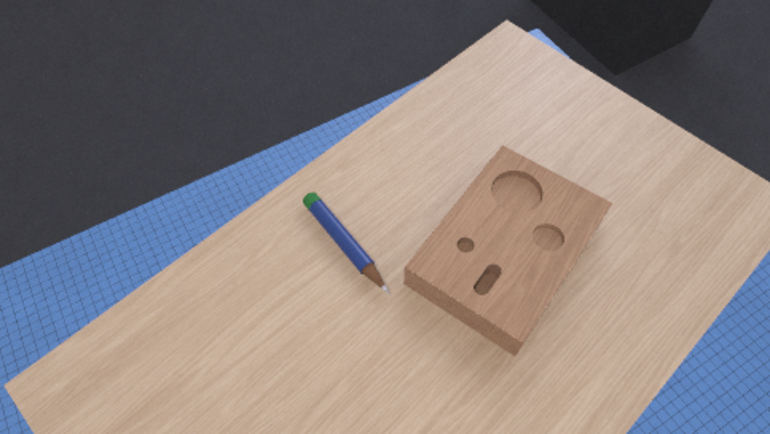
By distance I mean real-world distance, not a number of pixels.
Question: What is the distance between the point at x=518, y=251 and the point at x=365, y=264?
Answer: 13.1 cm

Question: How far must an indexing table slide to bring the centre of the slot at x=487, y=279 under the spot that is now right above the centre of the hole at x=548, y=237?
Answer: 6.8 cm

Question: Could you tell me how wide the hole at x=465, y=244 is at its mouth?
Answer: 1.5 cm

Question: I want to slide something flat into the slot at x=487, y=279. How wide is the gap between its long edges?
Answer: 1.3 cm

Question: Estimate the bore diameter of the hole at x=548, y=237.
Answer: 2.7 cm

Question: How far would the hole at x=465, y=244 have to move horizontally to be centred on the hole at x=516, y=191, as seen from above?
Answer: 7.4 cm

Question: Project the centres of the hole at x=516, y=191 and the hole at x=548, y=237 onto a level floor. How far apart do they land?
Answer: 5.2 cm

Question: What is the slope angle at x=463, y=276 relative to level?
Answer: 0°

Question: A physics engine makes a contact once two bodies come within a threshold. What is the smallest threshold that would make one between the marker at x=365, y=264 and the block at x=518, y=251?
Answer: 1.6 cm

